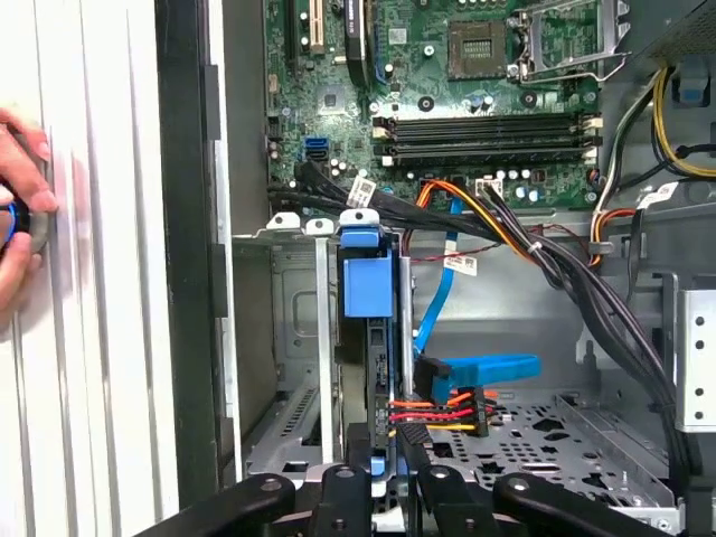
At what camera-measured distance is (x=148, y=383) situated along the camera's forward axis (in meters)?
0.377

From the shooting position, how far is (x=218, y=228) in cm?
19.1

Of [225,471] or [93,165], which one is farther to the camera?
[93,165]

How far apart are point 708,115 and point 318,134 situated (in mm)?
290

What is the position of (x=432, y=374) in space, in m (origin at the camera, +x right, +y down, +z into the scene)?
(0.033, 0.044, 0.192)

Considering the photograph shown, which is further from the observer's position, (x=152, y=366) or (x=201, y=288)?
(x=152, y=366)

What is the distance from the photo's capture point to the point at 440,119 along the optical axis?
32.4 centimetres

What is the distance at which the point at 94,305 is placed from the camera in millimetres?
377

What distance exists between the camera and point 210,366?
0.188m

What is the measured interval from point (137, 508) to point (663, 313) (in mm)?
457

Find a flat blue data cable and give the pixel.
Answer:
(476, 367)

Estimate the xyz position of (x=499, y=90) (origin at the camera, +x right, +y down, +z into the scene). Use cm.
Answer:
(10.6, -13.5, 32.5)

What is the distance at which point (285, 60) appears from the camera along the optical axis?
330 millimetres

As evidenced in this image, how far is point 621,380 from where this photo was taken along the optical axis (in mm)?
307

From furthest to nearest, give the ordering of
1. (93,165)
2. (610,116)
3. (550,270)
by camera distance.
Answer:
1. (93,165)
2. (610,116)
3. (550,270)

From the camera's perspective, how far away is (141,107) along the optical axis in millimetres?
366

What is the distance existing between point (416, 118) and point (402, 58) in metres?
0.046

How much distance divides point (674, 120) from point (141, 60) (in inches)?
16.56
